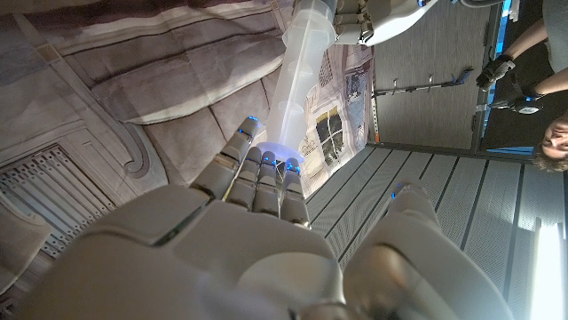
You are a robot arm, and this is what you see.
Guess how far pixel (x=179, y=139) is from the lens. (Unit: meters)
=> 0.49 m.
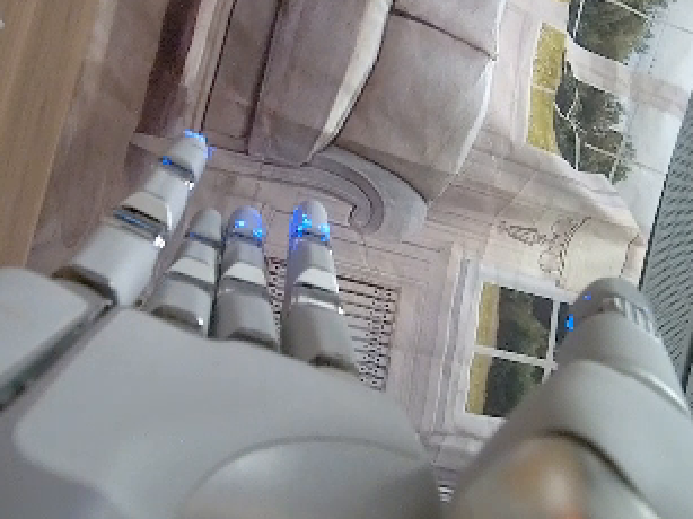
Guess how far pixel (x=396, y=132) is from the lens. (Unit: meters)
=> 0.59 m.
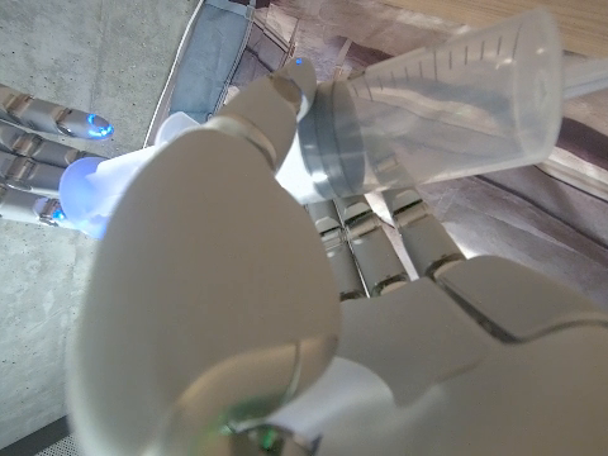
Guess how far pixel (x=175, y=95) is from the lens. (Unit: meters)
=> 0.81 m.
